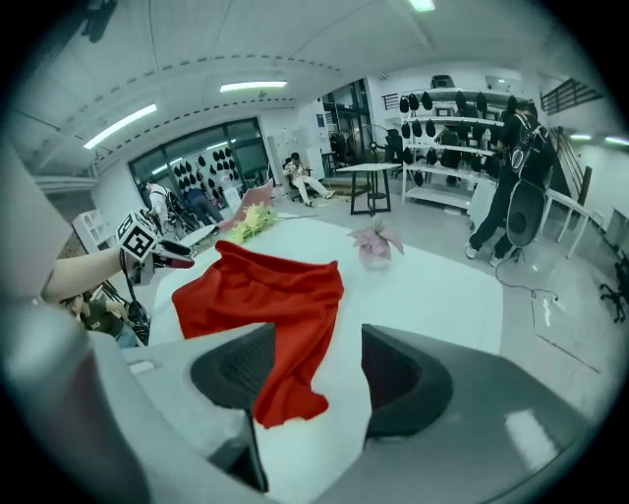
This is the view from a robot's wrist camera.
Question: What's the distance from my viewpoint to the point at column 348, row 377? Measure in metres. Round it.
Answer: About 0.15 metres

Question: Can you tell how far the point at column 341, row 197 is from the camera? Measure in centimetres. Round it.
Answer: About 329 centimetres

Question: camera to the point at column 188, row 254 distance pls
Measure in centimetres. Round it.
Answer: About 35 centimetres

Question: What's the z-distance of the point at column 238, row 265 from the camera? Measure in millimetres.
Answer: About 323 millimetres

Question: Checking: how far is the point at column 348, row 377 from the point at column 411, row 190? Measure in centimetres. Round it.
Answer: About 317 centimetres

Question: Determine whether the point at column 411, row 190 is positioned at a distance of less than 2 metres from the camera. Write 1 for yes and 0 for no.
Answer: 0

